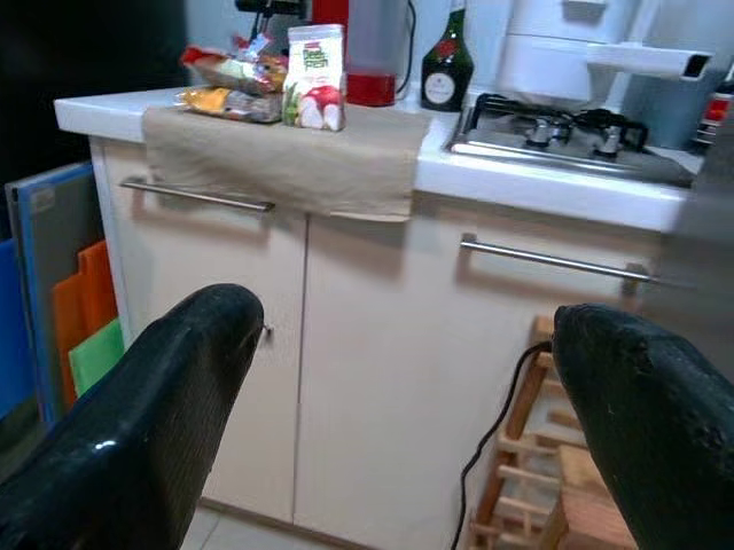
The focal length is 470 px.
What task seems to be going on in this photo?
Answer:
Approaching a kitchen counter, perhaps to grasp something
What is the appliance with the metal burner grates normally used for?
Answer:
Cooking food
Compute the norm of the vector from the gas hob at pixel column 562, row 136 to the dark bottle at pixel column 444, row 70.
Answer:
36.3 cm
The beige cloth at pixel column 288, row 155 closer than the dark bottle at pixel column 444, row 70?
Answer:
yep
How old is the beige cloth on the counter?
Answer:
Can't tell from the photo
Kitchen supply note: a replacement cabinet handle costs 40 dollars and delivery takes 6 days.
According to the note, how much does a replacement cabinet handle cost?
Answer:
40 dollars
